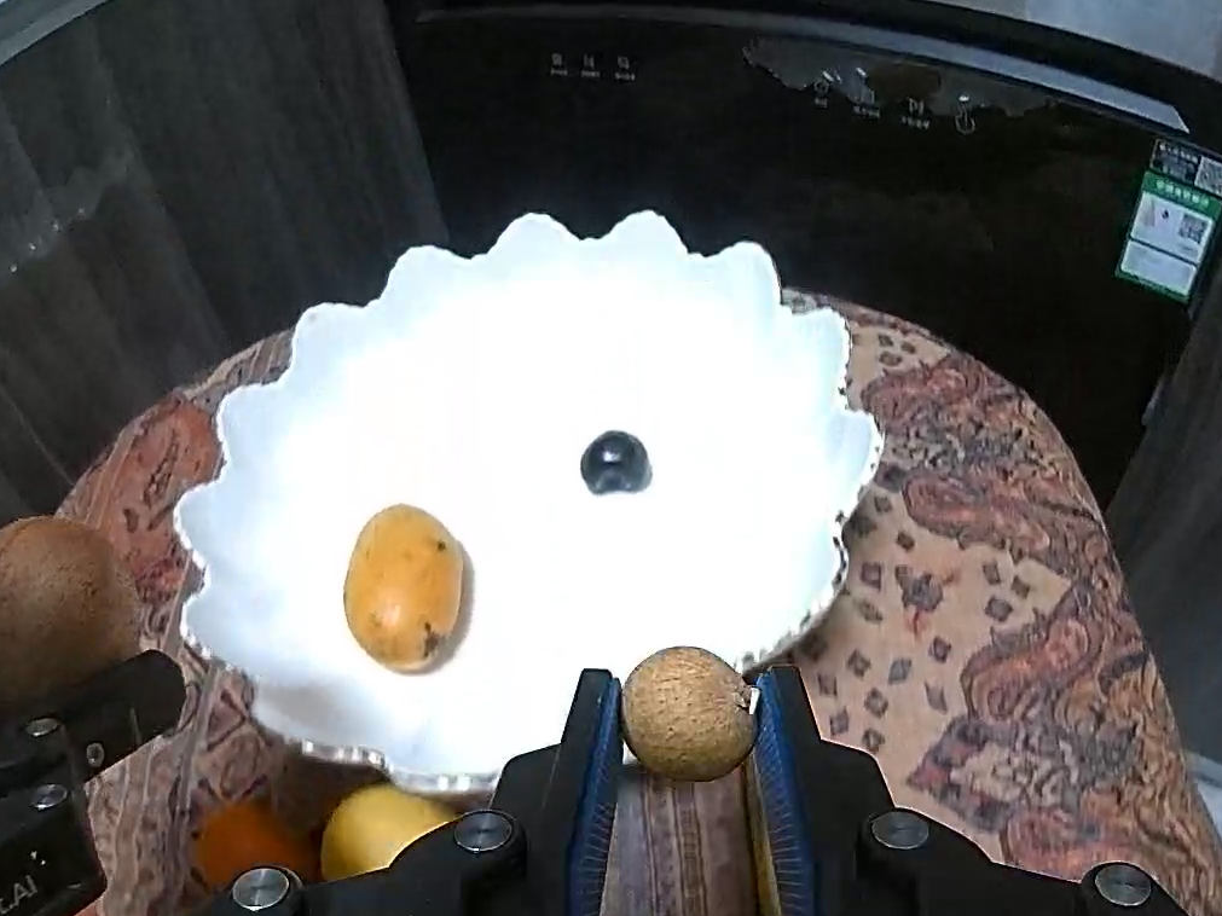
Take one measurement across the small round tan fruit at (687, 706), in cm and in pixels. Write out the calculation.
Actual size ≈ 2.2 cm
Opposite edges: (687, 647), (687, 782)
Size in pixels = 782 − 647 = 135 px
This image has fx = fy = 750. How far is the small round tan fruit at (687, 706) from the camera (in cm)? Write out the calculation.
Depth = focal length × actual size / size in pixels = 750 × 2.2 / 135 = 12.2 cm
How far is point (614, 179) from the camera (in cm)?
49.9
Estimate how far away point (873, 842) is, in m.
0.071
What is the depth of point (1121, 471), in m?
0.437
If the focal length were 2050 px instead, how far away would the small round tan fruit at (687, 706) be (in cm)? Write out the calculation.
Depth = focal length × actual size / size in pixels = 2050 × 2.2 / 135 = 33.4 cm
